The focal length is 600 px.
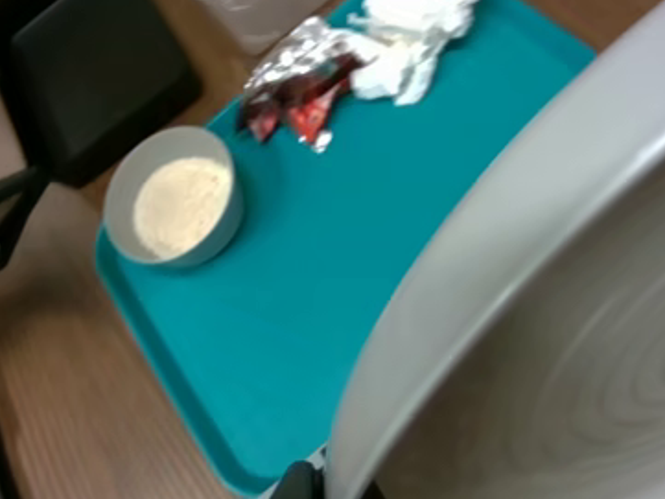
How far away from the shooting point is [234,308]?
1.584 ft

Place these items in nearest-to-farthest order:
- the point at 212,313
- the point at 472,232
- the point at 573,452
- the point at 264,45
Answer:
1. the point at 472,232
2. the point at 573,452
3. the point at 212,313
4. the point at 264,45

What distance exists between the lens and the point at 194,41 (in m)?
0.601

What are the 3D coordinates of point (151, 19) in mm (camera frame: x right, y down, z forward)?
(-187, -238, 626)

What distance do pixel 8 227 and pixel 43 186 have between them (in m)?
0.038

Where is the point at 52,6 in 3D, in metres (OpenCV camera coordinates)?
(-0.319, -0.277, 0.684)

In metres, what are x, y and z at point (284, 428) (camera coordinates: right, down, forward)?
(-0.035, 0.132, 0.437)

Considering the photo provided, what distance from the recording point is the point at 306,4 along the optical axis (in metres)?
0.549

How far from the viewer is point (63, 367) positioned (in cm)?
52.2

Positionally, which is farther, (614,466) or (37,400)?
(37,400)

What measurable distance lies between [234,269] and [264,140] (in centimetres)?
11.8

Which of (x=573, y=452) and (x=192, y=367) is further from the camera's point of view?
(x=192, y=367)

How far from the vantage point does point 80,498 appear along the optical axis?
18.61 inches

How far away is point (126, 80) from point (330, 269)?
31.2 centimetres

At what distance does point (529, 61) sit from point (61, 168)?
0.417 metres

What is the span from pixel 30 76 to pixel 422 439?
692 millimetres

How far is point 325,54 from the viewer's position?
18.92 inches

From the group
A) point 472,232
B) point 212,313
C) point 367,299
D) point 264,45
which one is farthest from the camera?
point 264,45

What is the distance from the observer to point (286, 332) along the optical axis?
46.2 centimetres

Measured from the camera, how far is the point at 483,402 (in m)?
0.108

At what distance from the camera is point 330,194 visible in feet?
1.610

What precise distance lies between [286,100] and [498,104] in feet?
0.561

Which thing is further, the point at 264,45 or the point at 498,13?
the point at 264,45
